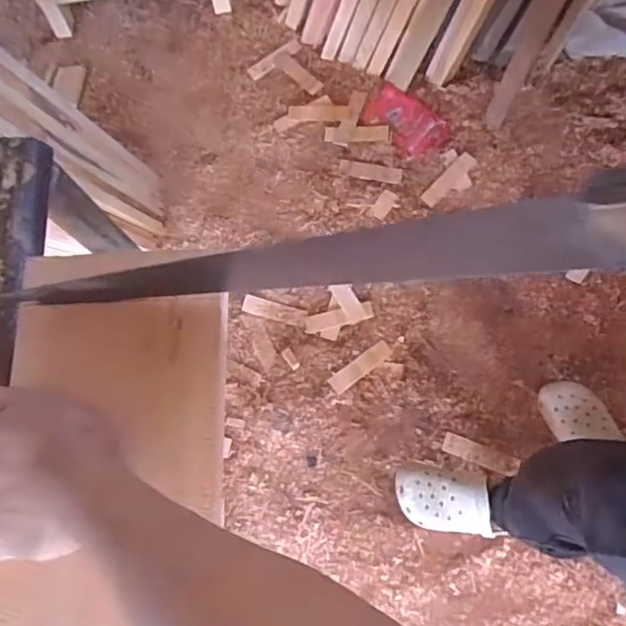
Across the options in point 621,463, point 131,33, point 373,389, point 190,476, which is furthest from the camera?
point 131,33

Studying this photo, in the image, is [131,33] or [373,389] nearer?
[373,389]

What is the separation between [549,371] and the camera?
1.202 metres

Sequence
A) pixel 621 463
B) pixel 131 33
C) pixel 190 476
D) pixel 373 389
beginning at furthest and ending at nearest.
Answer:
pixel 131 33 > pixel 373 389 > pixel 621 463 > pixel 190 476

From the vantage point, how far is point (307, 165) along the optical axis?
135.5cm

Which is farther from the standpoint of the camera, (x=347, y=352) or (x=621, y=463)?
(x=347, y=352)

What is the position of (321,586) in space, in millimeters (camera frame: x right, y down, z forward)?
(4, 126, 274)

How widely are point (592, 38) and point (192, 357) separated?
4.259 ft

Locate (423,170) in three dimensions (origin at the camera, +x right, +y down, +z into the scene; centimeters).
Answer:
(24.9, -32.1, 134.0)

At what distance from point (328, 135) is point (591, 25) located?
61.3cm

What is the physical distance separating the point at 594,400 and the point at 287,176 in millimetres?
795

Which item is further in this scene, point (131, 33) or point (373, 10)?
point (131, 33)

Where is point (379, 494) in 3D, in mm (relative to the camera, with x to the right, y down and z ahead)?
(133, 364, 1194)

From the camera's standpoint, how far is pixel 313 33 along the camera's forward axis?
1.419 m

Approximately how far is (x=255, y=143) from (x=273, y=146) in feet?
0.145

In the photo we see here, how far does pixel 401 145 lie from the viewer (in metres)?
1.352

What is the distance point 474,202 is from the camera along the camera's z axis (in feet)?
4.286

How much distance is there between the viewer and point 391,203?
1.335m

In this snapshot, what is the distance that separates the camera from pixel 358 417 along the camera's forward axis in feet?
4.029

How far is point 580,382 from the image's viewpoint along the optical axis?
119.1 cm

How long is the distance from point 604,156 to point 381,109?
0.499m

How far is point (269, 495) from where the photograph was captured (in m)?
1.203

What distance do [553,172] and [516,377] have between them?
0.456 metres
